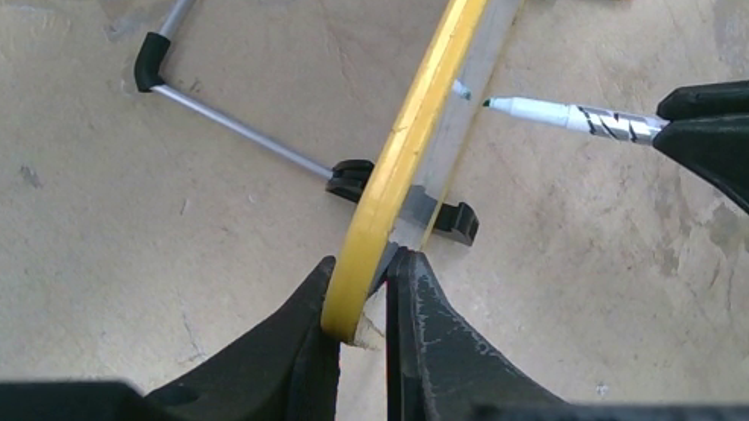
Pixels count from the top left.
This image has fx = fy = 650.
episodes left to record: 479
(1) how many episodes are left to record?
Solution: 479 episodes
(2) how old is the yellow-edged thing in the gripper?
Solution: Can't tell its age from the photo.
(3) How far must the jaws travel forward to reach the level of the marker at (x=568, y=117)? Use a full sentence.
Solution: The forward offset of the marker at (x=568, y=117) from the gripper's fingertips along the tool axis is 3.5 inches.
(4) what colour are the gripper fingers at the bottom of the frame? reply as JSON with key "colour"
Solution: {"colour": "black"}
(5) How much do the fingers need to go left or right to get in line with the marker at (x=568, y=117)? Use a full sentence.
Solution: The lateral move that lines the hand up with the marker at (x=568, y=117) is 2.6 inches to the right.
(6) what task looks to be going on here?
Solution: A gripper is holding a yellow-edged object while a marker is held up to it, seemingly to draw or write on it.
